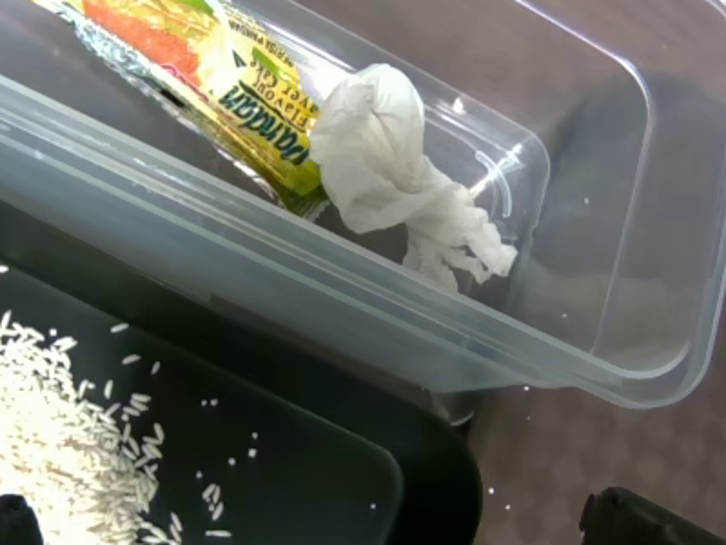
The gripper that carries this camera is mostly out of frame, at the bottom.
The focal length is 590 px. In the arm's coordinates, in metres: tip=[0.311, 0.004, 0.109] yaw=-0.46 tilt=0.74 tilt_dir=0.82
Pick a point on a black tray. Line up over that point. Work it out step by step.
Black tray: at (353, 498)
Spot straight below the gripper: (218, 492)
Offset right in the image ~ 0.049 m
Offset up in the image ~ -0.002 m
Image right, in the arm's axes = (cos(yaw), sin(yaw)) = (cos(-0.46), sin(-0.46)) = (0.896, -0.444)
Image up, in the arm's axes = (-sin(yaw), cos(yaw)) = (0.444, 0.896)
Move = offset right * image right + offset up * image up = 0.049 * (0.896, -0.444) + (-0.002) * (0.444, 0.896) = (0.043, -0.024) m
Target = tip + move = (0.311, 0.004) + (0.043, -0.024) = (0.354, -0.020) m
Distance to move = sqrt(0.043**2 + (-0.024)**2) = 0.049 m
Lined up to begin with (within 0.02 m)? 0.049 >= 0.02, so no
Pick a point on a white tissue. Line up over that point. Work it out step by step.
White tissue: at (385, 186)
Spot straight below the gripper: (218, 492)
Offset right in the image ~ 0.044 m
Offset up in the image ~ 0.098 m
Image right, in the arm's axes = (cos(yaw), sin(yaw)) = (cos(-0.46), sin(-0.46)) = (0.896, -0.444)
Image up, in the arm's axes = (-sin(yaw), cos(yaw)) = (0.444, 0.896)
Move = offset right * image right + offset up * image up = 0.044 * (0.896, -0.444) + 0.098 * (0.444, 0.896) = (0.083, 0.068) m
Target = tip + move = (0.311, 0.004) + (0.083, 0.068) = (0.394, 0.072) m
Distance to move = sqrt(0.083**2 + 0.068**2) = 0.107 m
Lined up to begin with (within 0.02 m)? 0.107 >= 0.02, so no
